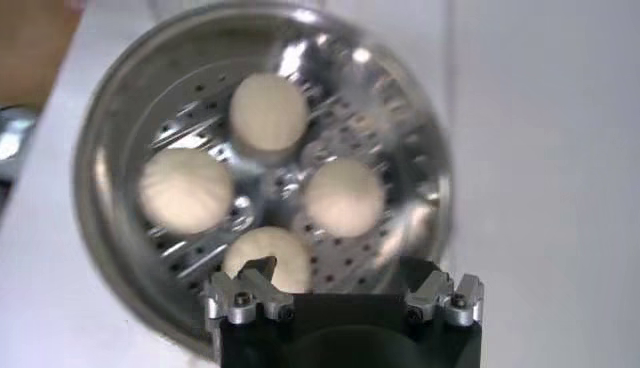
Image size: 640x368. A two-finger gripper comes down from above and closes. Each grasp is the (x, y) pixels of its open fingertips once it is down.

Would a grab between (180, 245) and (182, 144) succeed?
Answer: Yes

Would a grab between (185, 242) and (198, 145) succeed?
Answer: Yes

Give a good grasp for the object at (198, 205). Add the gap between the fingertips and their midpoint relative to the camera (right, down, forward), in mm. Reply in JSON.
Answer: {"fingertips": [[187, 243], [195, 145]], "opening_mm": 87, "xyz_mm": [-115, 6, 284]}

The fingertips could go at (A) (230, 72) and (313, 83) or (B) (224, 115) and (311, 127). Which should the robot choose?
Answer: B

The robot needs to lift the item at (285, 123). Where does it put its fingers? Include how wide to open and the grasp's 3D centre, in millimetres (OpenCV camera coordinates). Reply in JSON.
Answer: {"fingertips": [[223, 108], [312, 127]], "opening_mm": 90, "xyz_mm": [-55, -67, 328]}

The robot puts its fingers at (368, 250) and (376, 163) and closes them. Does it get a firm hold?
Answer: No

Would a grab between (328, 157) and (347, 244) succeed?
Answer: Yes

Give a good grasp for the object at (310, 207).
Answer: [[315, 161], [368, 237]]

